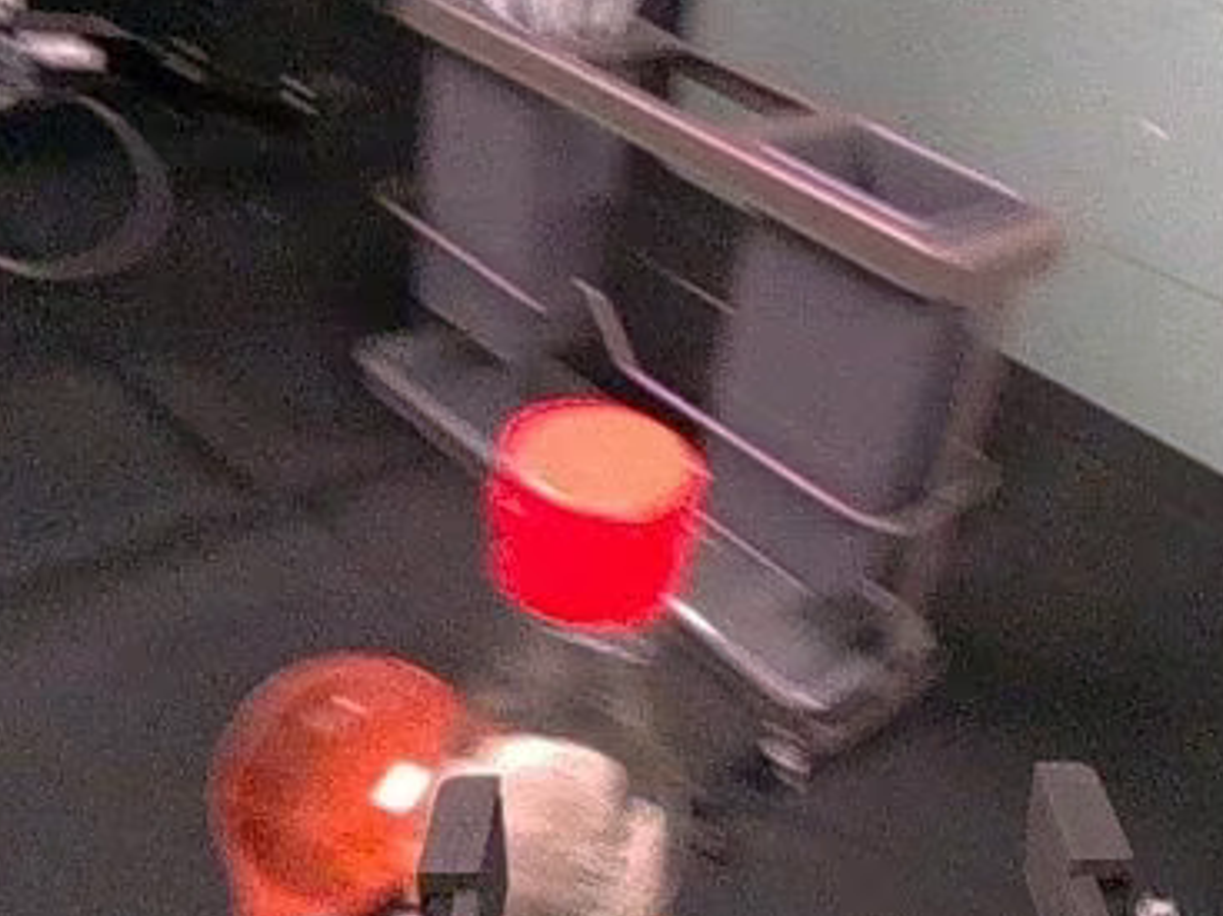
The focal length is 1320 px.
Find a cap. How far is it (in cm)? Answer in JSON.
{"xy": [594, 491], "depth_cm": 18.8}
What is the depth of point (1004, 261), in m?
0.324
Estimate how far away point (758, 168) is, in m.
0.347
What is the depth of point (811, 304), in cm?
35.8
